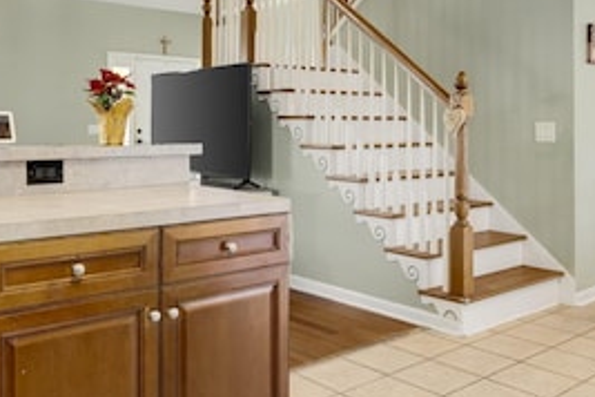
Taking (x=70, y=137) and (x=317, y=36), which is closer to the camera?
(x=317, y=36)

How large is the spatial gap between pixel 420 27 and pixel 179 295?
403cm

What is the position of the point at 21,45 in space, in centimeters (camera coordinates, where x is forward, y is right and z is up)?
(708, -311, 172)

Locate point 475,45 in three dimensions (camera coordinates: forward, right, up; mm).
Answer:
(4901, 1363, 1180)

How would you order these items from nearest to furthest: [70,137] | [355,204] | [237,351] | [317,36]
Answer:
[237,351]
[355,204]
[317,36]
[70,137]

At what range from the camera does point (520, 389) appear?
10.1ft

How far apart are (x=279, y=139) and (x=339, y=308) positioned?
4.16 feet

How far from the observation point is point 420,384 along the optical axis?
3149 mm

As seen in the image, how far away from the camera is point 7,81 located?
7.02 meters

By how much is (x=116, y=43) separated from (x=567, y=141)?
546 cm

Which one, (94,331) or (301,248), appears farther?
(301,248)

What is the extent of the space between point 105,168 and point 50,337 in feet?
2.79

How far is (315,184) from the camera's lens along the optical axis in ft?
15.1

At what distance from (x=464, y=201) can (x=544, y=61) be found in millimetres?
1356

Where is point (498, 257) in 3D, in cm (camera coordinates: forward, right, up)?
(452, 137, -39)

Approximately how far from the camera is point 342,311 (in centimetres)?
439

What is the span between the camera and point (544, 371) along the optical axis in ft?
10.8

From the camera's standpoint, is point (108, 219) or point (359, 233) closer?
point (108, 219)

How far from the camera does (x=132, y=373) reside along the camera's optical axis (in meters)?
1.88

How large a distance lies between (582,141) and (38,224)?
377 centimetres

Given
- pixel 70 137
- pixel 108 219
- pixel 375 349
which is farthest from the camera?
pixel 70 137

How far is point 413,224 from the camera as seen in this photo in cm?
429

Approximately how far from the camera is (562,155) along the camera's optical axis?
14.4 feet
